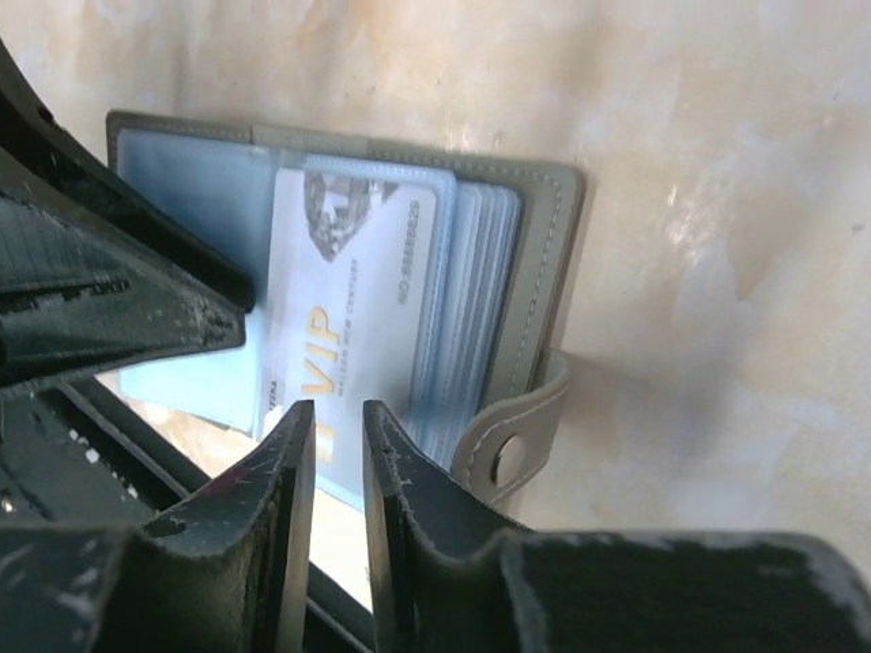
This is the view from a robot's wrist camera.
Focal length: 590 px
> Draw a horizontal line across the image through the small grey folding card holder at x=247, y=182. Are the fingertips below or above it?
below
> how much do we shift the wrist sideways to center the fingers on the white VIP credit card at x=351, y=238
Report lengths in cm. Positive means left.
-0.3
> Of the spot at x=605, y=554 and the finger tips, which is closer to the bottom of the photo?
the spot at x=605, y=554
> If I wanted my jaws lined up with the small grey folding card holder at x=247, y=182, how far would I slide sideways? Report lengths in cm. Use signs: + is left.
+2.8
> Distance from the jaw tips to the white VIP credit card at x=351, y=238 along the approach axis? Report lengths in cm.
3.6
